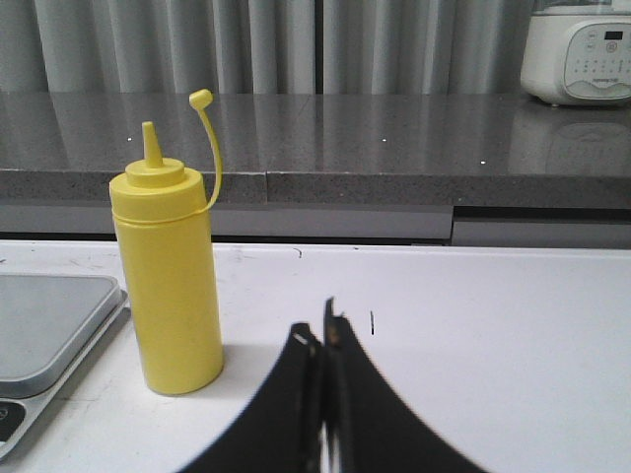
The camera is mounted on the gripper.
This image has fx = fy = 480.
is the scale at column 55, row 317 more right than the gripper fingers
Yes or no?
No.
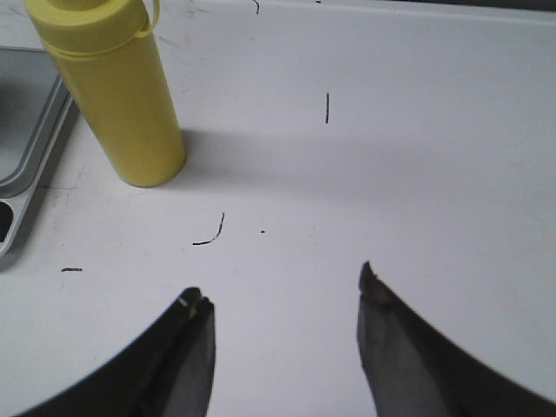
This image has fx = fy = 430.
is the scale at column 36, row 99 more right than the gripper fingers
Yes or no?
No.
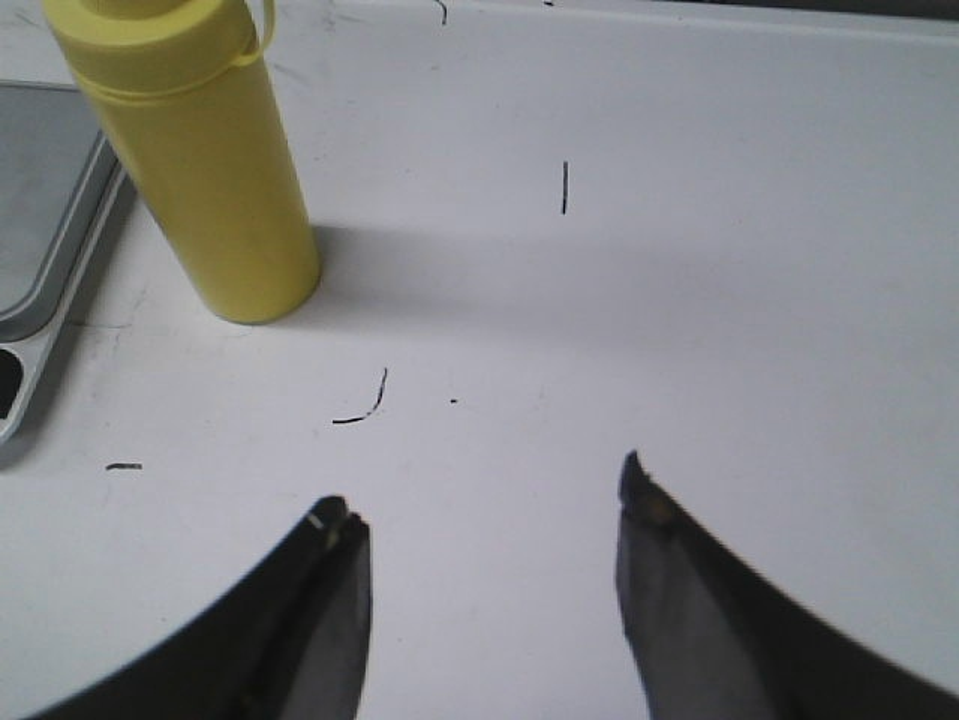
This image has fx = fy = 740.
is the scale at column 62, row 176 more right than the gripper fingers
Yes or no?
No.
